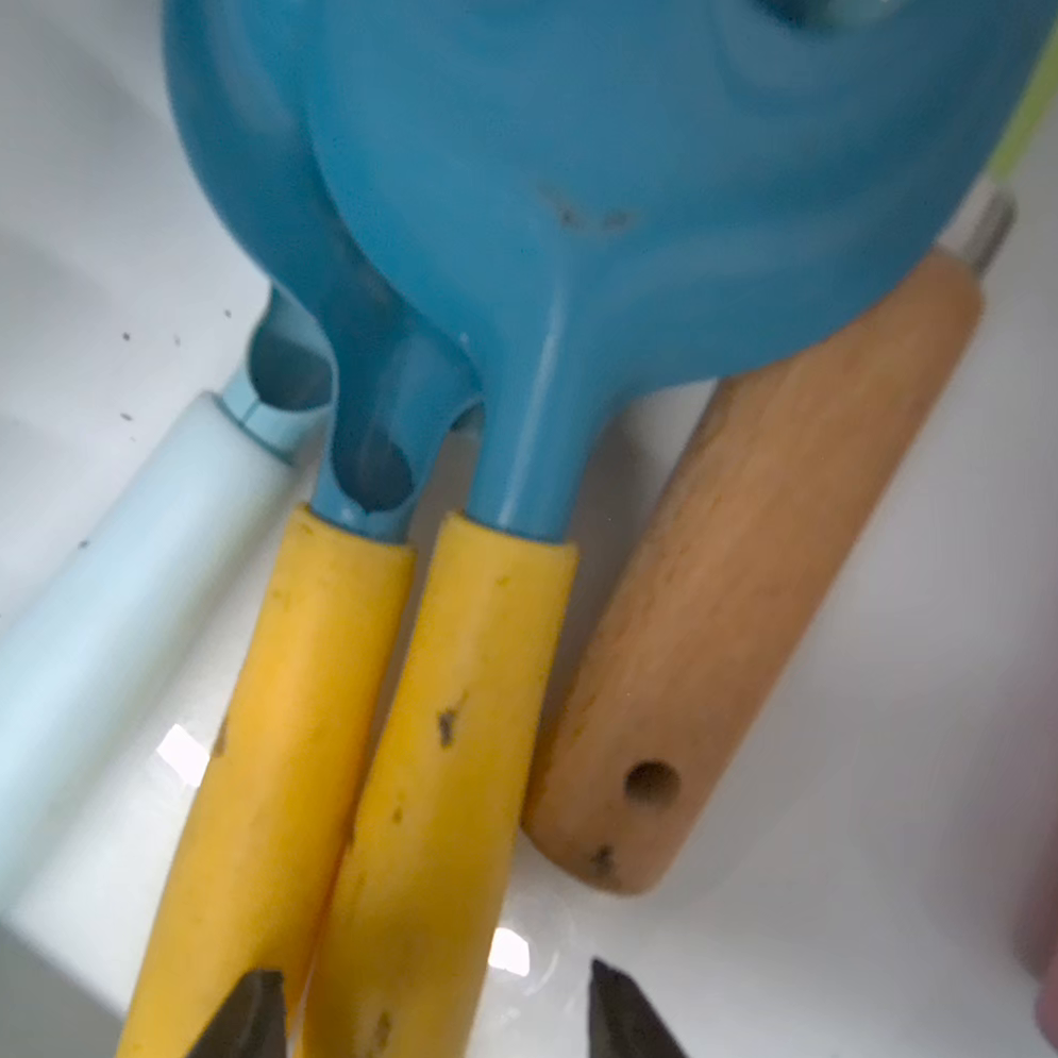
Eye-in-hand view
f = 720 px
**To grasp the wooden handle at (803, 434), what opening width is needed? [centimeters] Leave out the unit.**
2.2

